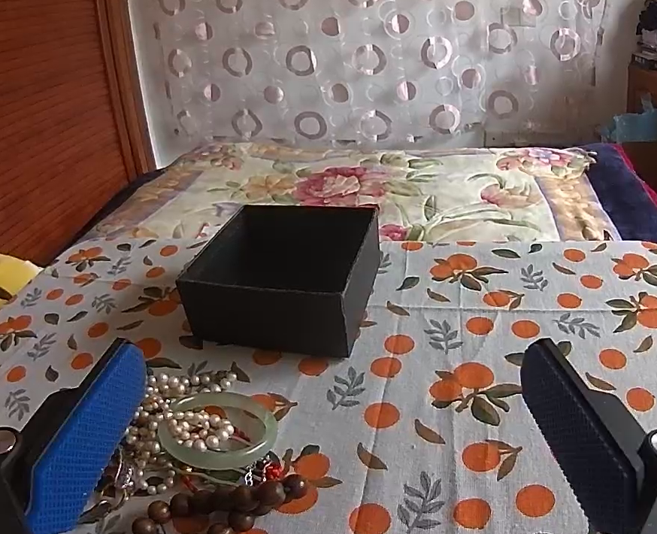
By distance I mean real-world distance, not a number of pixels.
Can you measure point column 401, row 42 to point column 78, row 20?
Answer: distance from point column 401, row 42 to point column 78, row 20 is roughly 141.1 cm
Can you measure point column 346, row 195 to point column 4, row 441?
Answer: distance from point column 346, row 195 to point column 4, row 441 is roughly 118.4 cm
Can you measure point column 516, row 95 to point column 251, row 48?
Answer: distance from point column 516, row 95 to point column 251, row 48 is roughly 129.3 cm
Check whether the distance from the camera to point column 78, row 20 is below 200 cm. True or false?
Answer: True.
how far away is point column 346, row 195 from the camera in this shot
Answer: In this image, the depth of point column 346, row 195 is roughly 122.4 cm.
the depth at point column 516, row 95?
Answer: From where the picture was taken, point column 516, row 95 is about 192.9 cm away.
